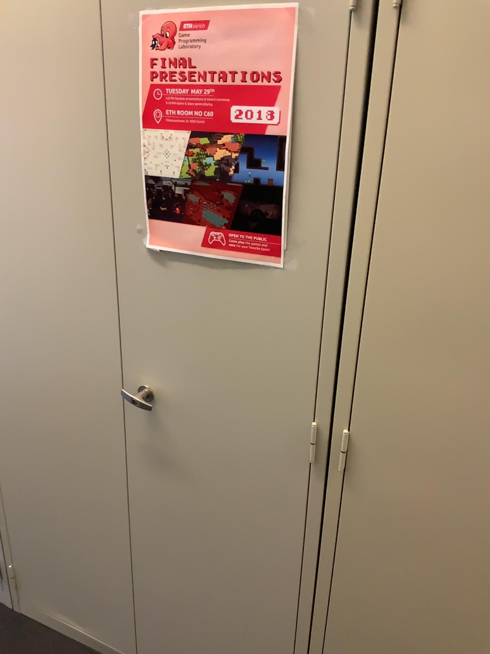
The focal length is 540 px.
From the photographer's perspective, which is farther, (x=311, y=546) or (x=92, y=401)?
(x=92, y=401)

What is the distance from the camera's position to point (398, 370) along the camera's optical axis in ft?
3.16

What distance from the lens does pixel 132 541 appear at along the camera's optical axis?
1.43 metres

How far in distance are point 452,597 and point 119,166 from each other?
1.07 metres

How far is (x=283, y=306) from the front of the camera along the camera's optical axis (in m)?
1.02

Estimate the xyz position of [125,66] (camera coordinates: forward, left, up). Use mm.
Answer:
(1010, 221, 470)

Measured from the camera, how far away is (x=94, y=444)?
1.39 metres

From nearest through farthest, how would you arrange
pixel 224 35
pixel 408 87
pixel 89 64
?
pixel 408 87
pixel 224 35
pixel 89 64

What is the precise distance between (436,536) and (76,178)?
101cm

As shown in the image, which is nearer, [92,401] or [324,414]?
[324,414]

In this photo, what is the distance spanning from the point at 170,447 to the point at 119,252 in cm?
46

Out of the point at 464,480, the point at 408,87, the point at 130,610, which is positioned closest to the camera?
the point at 408,87

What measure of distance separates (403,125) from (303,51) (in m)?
0.20

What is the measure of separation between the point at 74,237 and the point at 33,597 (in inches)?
48.4

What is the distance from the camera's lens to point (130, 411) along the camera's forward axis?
1.29 meters

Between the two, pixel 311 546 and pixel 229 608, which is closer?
pixel 311 546

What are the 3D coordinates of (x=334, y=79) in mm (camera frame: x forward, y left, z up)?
(856, -142, 378)

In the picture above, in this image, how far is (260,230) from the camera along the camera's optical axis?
99 cm

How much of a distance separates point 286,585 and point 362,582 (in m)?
0.19

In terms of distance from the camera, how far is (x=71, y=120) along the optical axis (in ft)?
3.62

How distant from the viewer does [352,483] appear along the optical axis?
3.54 ft

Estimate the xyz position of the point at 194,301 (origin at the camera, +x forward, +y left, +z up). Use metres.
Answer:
(1.11, 0.10, 0.04)

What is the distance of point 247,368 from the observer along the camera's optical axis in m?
1.10
